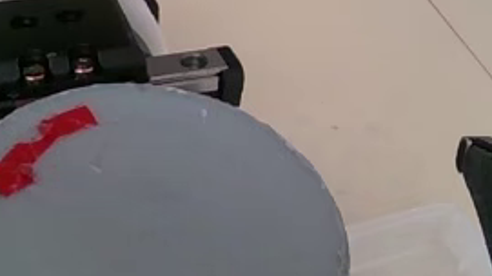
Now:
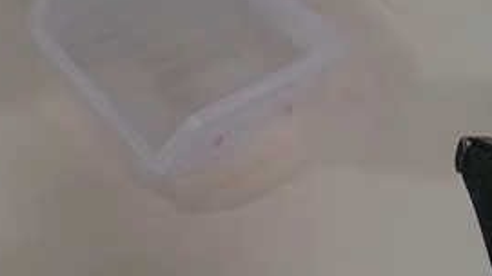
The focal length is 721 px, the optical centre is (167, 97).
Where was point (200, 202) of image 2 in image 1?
out of view
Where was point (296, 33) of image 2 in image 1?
out of view
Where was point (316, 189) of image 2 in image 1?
out of view
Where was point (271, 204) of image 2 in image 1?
out of view
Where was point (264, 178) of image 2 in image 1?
out of view
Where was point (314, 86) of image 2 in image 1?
out of view
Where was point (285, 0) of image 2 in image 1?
out of view
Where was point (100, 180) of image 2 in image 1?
out of view
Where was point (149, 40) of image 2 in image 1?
out of view
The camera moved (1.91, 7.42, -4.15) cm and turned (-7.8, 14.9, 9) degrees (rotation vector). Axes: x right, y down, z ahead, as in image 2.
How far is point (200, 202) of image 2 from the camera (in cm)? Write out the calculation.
Same point in image 1: out of view, so can't triangulate
Depth ≈ 28.6 cm
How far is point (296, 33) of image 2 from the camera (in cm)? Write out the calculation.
Same point in image 1: out of view, so can't triangulate
Depth ≈ 35.9 cm
